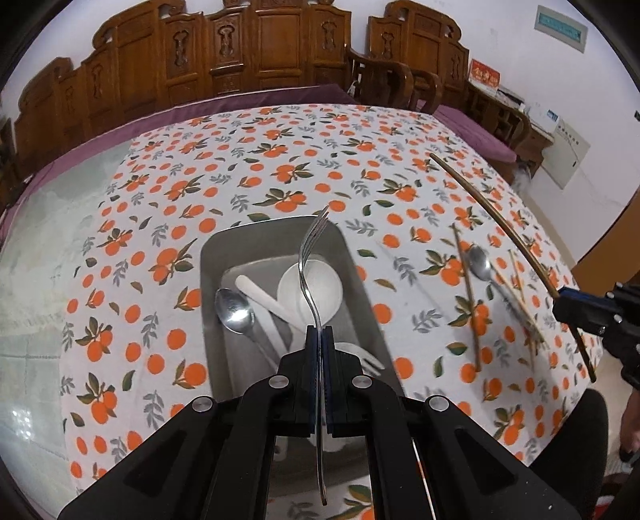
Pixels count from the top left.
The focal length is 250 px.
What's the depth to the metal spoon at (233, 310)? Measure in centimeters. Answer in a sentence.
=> In camera coordinates, the metal spoon at (233, 310) has a depth of 20 cm.
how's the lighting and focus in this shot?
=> Bright and mostly sharp
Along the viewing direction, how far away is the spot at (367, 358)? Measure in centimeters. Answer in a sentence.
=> By my estimate, the spot at (367, 358) is 20 cm from the camera.
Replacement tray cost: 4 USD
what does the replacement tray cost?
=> The replacement tray costs 4 USD.
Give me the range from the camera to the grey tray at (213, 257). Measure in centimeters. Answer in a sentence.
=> The grey tray at (213, 257) appears at a camera distance of 20 cm.
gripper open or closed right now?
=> Closed, gripping a metal fork
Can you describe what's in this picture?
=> A black gripper holds a metal fork over a grey tray of utensils on a table with an orange-print tablecloth, with carved wooden seating behind it.
